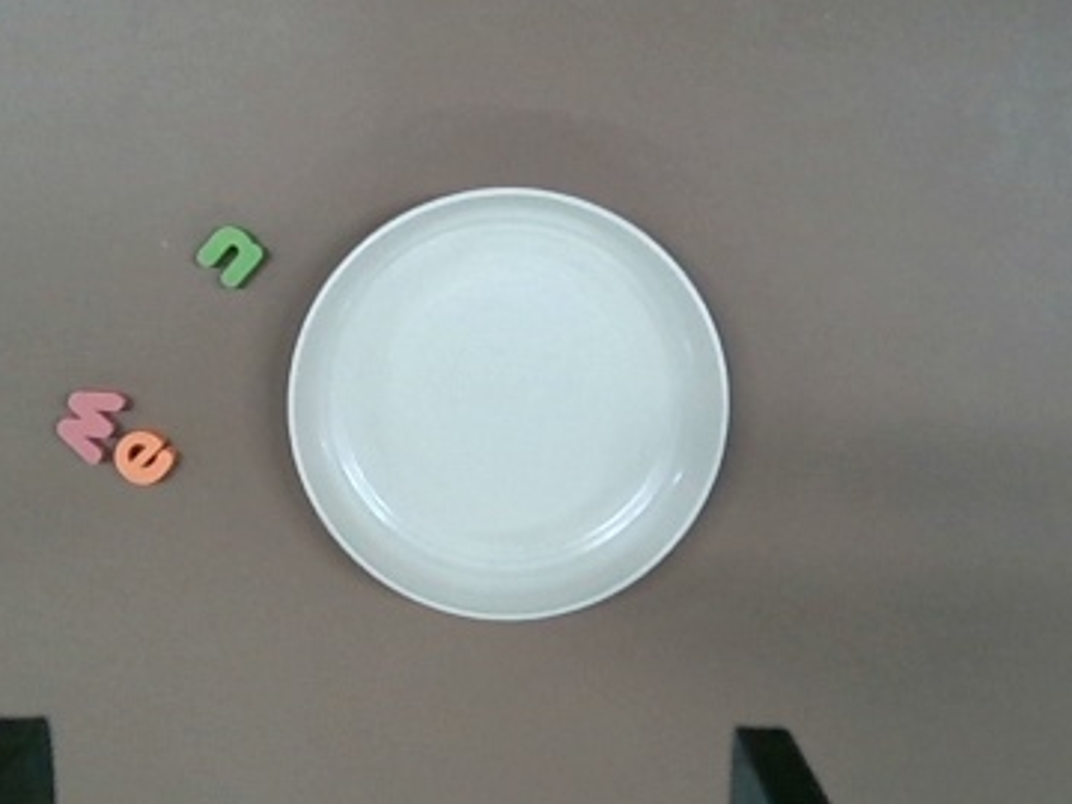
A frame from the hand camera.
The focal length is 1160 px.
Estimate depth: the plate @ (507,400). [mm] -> The camera is 537 millimetres from the plate @ (507,400).
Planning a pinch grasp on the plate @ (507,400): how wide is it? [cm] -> Maybe 19.8 centimetres.
